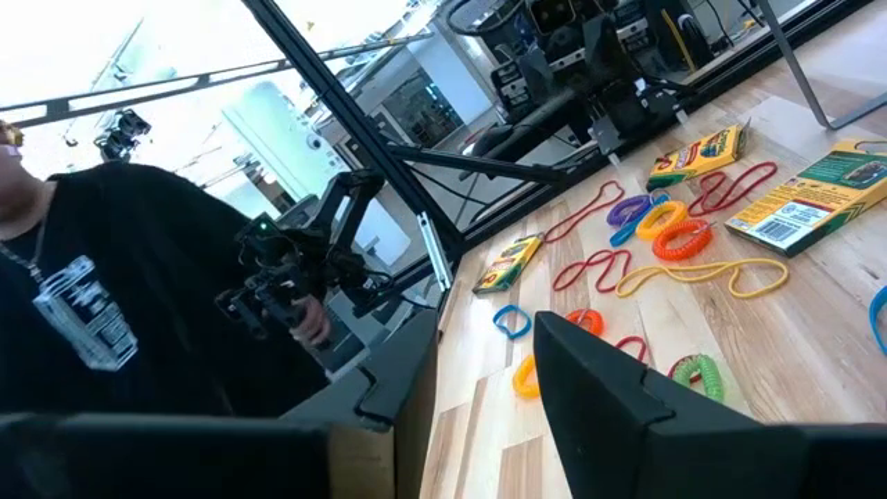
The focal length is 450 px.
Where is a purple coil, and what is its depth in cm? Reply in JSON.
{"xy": [629, 207], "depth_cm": 54.0}
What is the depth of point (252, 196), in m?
4.267
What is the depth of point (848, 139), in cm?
38.0
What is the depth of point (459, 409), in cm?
44.7
